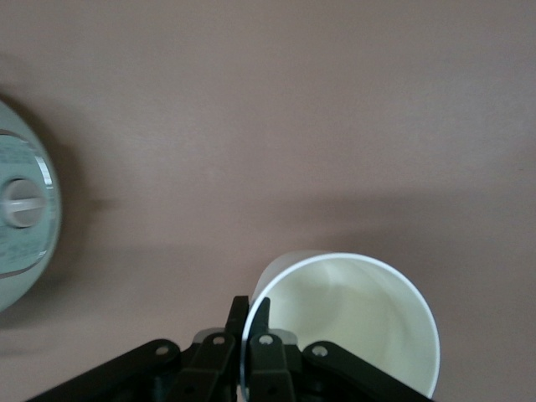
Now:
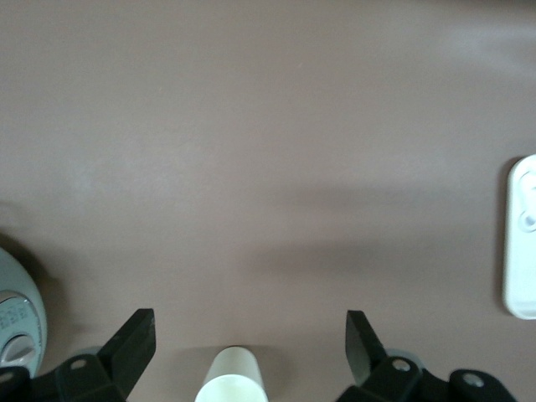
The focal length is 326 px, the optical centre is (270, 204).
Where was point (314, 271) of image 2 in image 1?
[375, 123]
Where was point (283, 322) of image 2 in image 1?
[340, 188]
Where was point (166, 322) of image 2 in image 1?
[198, 193]
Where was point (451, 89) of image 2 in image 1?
out of view
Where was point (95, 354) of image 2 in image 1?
on the gripper
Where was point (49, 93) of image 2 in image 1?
out of view
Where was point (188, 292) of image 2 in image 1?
[223, 155]
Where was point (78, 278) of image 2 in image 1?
[92, 143]
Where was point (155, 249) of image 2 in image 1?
[181, 104]
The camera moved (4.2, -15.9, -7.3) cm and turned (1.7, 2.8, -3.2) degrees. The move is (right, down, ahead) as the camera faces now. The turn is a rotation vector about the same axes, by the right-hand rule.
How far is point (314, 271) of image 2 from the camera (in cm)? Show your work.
Same point in image 1: (375, 123)
Lens distortion: small
Corrected for the turn = (375, 123) rotated by (-1.7, -2.8, 3.2) degrees = (361, 140)
Shift in y = 140 - 271 = -131 px
Pixels from centre = 140 - 204 = -64 px
Depth = (focal length * move down - pixels from centre * move ahead) / shift = (326 * (-15.9) - (-64) * (-7.3)) / (-131) = (-5183.4 - 467.2) / (-131) = -5650.6 / (-131) = 43.1 cm
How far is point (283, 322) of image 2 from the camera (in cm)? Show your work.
Same point in image 1: (340, 188)
Lens distortion: small
Corrected for the turn = (340, 188) rotated by (-1.7, -2.8, 3.2) degrees = (324, 201)
Shift in y = 201 - 322 = -121 px
Pixels from centre = 201 - 204 = -3 px
Depth = (focal length * move down - pixels from centre * move ahead) / shift = (326 * (-15.9) - (-3) * (-7.3)) / (-121) = (-5183.4 - 21.9) / (-121) = -5205.3 / (-121) = 43.0 cm
